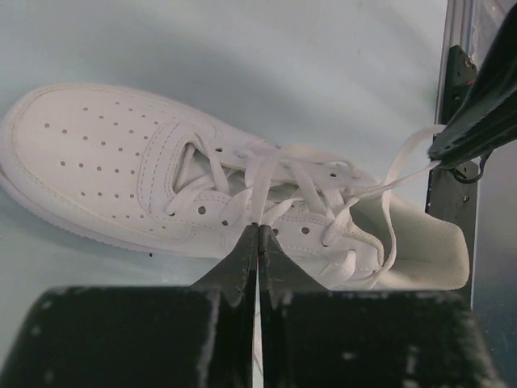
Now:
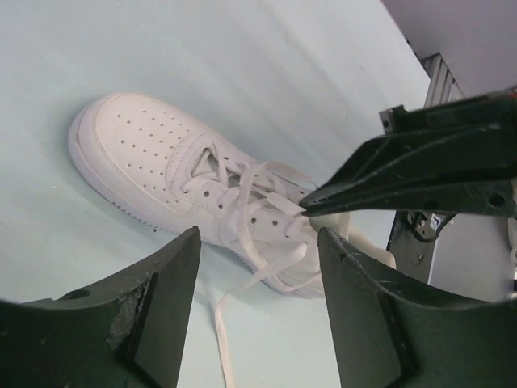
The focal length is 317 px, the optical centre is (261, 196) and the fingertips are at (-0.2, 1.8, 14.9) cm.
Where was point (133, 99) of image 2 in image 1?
[64, 93]
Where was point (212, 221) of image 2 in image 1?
[218, 242]
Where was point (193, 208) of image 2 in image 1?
[188, 231]
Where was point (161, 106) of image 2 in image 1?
[111, 94]
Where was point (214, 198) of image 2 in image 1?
[214, 214]
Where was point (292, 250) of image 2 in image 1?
[338, 264]
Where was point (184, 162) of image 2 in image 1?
[160, 173]
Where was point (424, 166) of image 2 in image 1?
out of view
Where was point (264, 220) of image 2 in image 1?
[290, 229]
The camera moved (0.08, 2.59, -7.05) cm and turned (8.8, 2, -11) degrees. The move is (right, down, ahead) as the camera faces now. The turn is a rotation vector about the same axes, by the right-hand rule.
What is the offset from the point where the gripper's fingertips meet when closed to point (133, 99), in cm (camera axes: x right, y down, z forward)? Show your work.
Same point in image 1: (64, 93)
Lens distortion: small
Without the rotation = (64, 93) rotated by (-8.8, -2, 11) degrees = (76, 108)
Parallax in x = 76 − 133 = -57 px
Pixels from centre = 76 − 261 = -185 px
Depth = (focal length × move right − pixels from centre × move ahead) ÷ parallax = (317 × 0.08 − (-185) × (-7.05)) ÷ (-57) = (25.36 − 1304.25) ÷ (-57) = -1278.89 ÷ (-57) = 22.4 cm
Right of the camera = (x − centre x) × depth ÷ focal length = (133 − 261) × 22.4 ÷ 317 = -9.0 cm
Down from the camera = (y − centre y) × depth ÷ focal length = (99 − 196) × 22.4 ÷ 317 = -6.9 cm
From the fingertips = (right, down, depth) − fingertips = (-9.0, -6.9, 22.4) − (-0.2, 1.8, 14.9) = (-8.8, -8.7, 7.5) cm
Would closing now pinch that exact spot? no
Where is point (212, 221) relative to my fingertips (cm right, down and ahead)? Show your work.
Same point in image 1: (218, 242)
Lens distortion: small
Without the rotation = (218, 242) rotated by (-8.8, -2, 11) degrees = (192, 283)
Parallax in y = 283 − 221 = 62 px
Pixels from centre = 283 − 196 = 87 px
Depth = (focal length × move down − pixels from centre × move ahead) ÷ parallax = (317 × 2.59 − 87 × (-7.05)) ÷ 62 = (821.03 − (-613.35)) ÷ 62 = 1434.38 ÷ 62 = 23.1 cm
Right of the camera = (x − centre x) × depth ÷ focal length = (212 − 261) × 23.1 ÷ 317 = -3.6 cm
Down from the camera = (y − centre y) × depth ÷ focal length = (221 − 196) × 23.1 ÷ 317 = 1.8 cm
From the fingertips = (right, down, depth) − fingertips = (-3.6, 1.8, 23.1) − (-0.2, 1.8, 14.9) = (-3.4, 0.0, 8.2) cm
Would closing now pinch that exact spot? no
